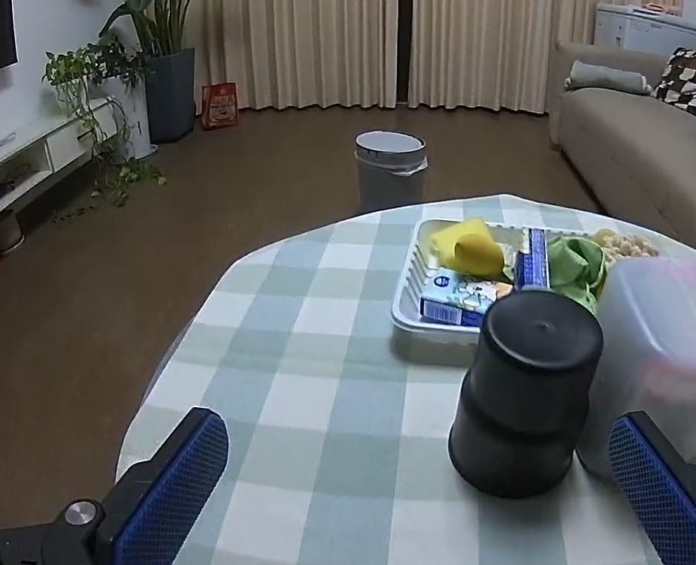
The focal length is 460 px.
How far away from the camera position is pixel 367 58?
2.656 metres

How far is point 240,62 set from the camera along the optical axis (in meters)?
2.781

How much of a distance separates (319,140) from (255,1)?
1.167 m

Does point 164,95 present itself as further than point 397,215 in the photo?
Yes

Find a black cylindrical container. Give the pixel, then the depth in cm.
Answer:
(525, 400), 21.6 cm

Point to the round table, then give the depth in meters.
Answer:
(343, 554), 0.238 meters

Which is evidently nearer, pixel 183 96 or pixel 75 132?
pixel 75 132

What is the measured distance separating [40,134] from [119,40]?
40.76 inches

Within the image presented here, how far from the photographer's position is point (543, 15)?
2.293 metres

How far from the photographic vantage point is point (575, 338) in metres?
0.216

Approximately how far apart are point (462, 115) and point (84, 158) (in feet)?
7.074

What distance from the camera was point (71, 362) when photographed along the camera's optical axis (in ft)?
3.534

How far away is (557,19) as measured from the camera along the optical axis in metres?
2.284

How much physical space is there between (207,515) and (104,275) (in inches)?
53.41

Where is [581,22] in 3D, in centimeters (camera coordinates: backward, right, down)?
(-225.2, 137.1, -161.4)

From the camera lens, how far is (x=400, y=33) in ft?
8.352

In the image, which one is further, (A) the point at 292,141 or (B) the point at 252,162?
(A) the point at 292,141

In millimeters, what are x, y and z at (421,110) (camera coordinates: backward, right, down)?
(-2735, 436, -1075)

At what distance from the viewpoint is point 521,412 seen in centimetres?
22.1
